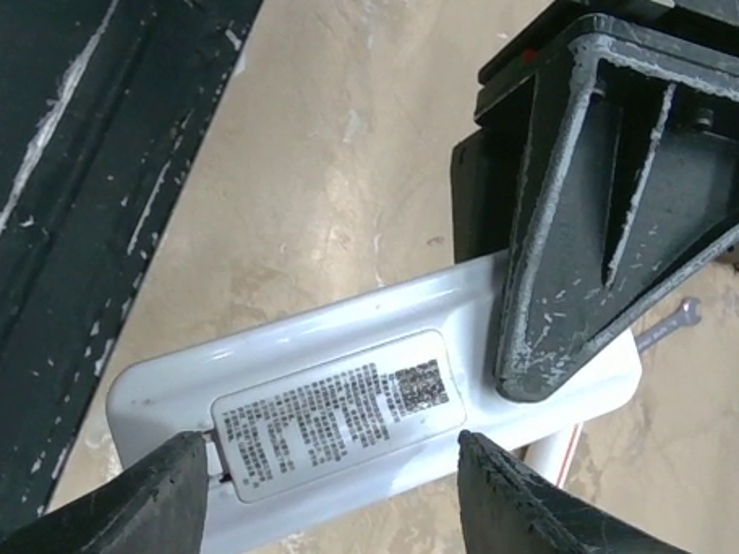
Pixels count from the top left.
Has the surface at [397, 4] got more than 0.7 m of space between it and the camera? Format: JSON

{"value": false}

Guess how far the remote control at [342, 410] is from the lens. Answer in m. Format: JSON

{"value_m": 0.159}

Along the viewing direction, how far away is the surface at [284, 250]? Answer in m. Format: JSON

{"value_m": 0.349}

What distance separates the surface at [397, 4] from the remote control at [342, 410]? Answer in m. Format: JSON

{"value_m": 0.312}

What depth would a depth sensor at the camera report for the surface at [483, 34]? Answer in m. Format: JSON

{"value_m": 0.444}

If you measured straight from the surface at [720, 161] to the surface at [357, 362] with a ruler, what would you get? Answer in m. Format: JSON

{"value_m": 0.105}

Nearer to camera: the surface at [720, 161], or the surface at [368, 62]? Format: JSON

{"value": "surface at [720, 161]"}

